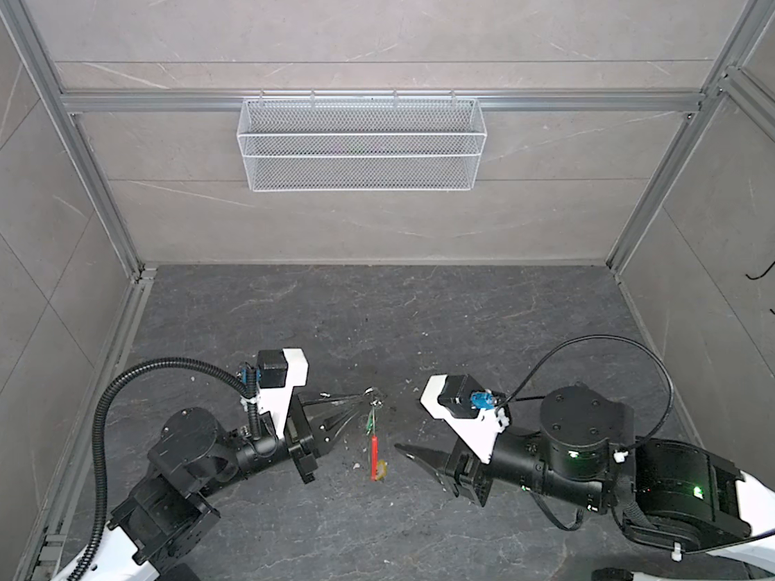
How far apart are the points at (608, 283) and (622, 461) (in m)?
0.944
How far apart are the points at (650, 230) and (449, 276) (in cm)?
46.3
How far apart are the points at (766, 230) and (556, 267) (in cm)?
44.3
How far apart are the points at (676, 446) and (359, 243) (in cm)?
87.3
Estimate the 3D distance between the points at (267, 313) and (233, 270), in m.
0.161
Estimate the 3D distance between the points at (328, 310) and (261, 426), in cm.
62.0
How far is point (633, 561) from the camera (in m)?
0.818
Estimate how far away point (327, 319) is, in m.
1.126
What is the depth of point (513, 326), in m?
1.119
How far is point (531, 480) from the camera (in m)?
0.466
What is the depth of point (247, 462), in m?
0.538
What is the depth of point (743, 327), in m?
0.896
